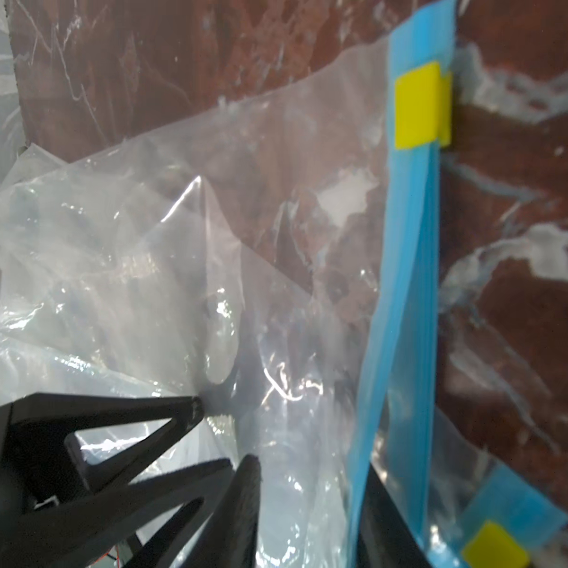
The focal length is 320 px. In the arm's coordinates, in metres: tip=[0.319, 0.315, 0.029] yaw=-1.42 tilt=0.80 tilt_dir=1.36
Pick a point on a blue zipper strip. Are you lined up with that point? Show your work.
Blue zipper strip: at (399, 295)
Going straight down, the gripper lands at: (348, 433)
Error right in the picture ≈ 0.017 m
Error up in the picture ≈ 0.049 m
Picture right, in the arm's axes = (cos(yaw), sin(yaw)) = (cos(-1.42), sin(-1.42)) = (0.150, -0.989)
Picture up, in the arm's axes = (-sin(yaw), cos(yaw)) = (0.989, 0.150)
Move = error right × picture right + error up × picture up = 0.017 × (0.150, -0.989) + 0.049 × (0.989, 0.150) = (0.051, -0.009) m
Goal = tip + move = (0.319, 0.315) + (0.051, -0.009) = (0.370, 0.306) m
Distance to move = √(0.051² + (-0.009)²) = 0.052 m
Lined up (within 0.02 m)? 0.052 ≥ 0.02, so no
